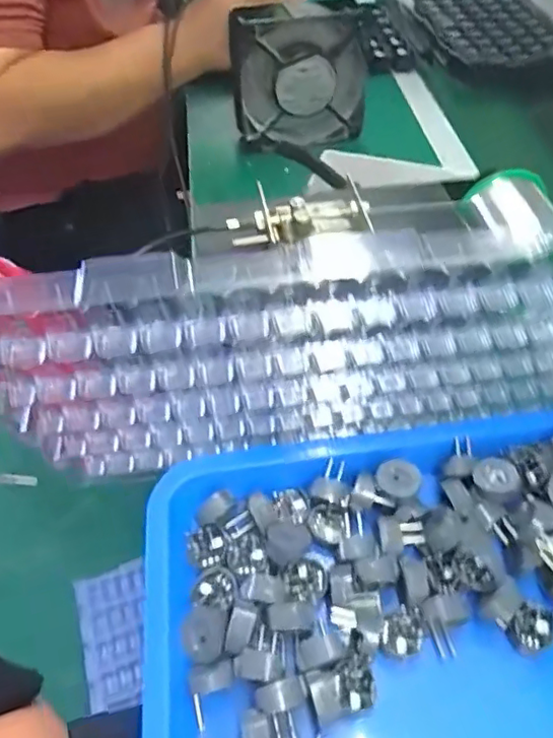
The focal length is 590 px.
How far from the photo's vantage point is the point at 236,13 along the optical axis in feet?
1.950

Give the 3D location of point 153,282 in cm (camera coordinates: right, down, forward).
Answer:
(-5.3, -3.8, 26.0)

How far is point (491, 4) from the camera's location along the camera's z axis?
0.984 m

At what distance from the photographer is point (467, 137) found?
972 millimetres

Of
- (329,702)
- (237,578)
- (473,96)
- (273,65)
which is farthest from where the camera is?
(473,96)

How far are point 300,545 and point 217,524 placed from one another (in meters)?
0.059

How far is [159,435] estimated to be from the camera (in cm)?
39.2

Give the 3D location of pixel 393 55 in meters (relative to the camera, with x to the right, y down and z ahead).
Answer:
(0.173, -0.462, 0.830)

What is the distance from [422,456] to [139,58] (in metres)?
0.528

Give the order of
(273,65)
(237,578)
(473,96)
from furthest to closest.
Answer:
(473,96)
(273,65)
(237,578)

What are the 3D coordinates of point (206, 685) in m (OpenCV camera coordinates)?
(-0.037, 0.169, 0.334)

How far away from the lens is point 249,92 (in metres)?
0.649

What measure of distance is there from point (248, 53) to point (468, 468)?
48.4cm

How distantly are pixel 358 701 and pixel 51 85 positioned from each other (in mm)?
630

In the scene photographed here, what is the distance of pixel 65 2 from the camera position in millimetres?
630

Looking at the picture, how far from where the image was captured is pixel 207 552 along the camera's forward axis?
38.9 cm

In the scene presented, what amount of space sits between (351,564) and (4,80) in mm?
570

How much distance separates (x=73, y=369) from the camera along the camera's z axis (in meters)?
0.311

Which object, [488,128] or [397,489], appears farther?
[488,128]

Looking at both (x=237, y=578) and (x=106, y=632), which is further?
(x=106, y=632)

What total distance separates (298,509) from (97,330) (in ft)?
0.654

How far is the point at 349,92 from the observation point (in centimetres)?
66.6

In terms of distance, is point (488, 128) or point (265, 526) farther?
point (488, 128)
